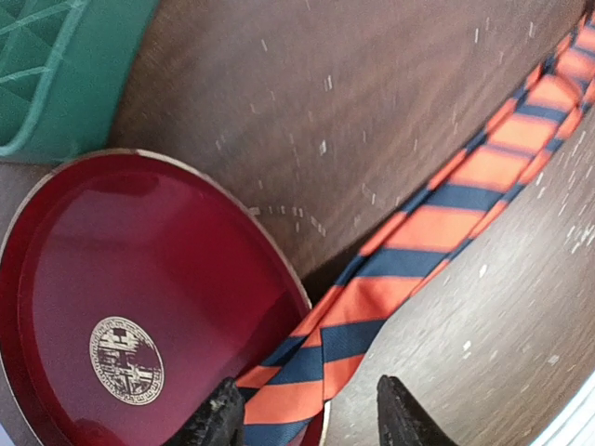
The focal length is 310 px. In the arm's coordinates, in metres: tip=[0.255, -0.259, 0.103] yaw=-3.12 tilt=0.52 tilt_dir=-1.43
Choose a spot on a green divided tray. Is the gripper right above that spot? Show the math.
Green divided tray: pixel (67, 50)
Going straight down, the gripper lands at: (319, 340)
Offset right in the image ≈ -0.148 m
Offset up in the image ≈ 0.167 m
Image right, in the arm's axes = (cos(yaw), sin(yaw)) = (cos(-3.12), sin(-3.12)) = (-1.000, -0.022)
Image up, in the arm's axes = (-sin(yaw), cos(yaw)) = (0.022, -1.000)
Move = offset right × image right + offset up × image up = -0.148 × (-1.000, -0.022) + 0.167 × (0.022, -1.000) = (0.152, -0.164) m
Goal = tip + move = (0.255, -0.259) + (0.152, -0.164) = (0.407, -0.423) m
Distance to move = √(0.152² + (-0.164)²) = 0.224 m
Lined up (within 0.02 m)? 0.224 ≥ 0.02, so no
